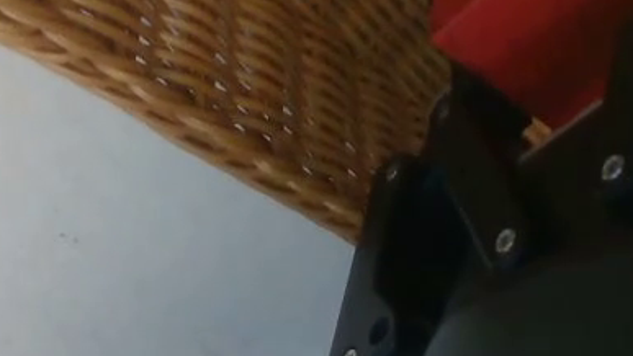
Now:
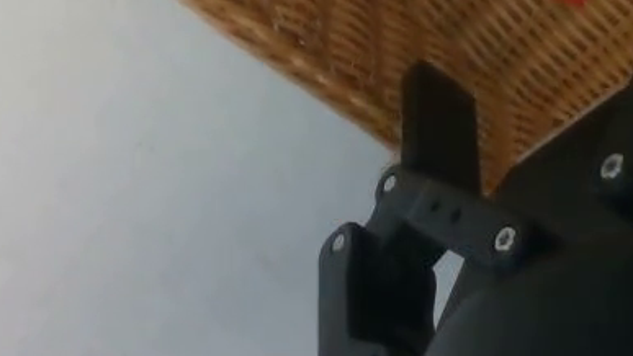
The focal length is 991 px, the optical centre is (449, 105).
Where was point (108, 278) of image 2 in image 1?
out of view
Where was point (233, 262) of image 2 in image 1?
[175, 352]
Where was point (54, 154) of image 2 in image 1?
out of view
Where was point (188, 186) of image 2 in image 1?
[122, 276]
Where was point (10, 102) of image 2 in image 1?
out of view
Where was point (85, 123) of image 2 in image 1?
out of view
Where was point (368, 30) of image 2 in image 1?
[345, 112]
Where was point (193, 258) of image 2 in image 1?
[129, 351]
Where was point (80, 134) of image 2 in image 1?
out of view
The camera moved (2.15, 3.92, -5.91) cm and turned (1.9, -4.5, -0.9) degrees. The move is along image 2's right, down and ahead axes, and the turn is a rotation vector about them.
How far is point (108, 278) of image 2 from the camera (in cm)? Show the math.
Same point in image 1: out of view, so can't triangulate
Estimated depth ≈ 46.7 cm
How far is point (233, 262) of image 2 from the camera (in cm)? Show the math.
Same point in image 1: (175, 352)
Lens distortion: small
Without the rotation = (175, 352) rotated by (-1.9, 4.5, 0.9) degrees = (251, 379)
Shift in y = 379 - 262 = 117 px
Pixels from centre = 379 - 105 = 274 px
Depth = (focal length × move down - pixels from centre × move ahead) / shift = (991 × 3.92 - 274 × (-5.91)) / 117 = (3884.72 - (-1619.34)) / 117 = 5504.06 / 117 = 47.0 cm
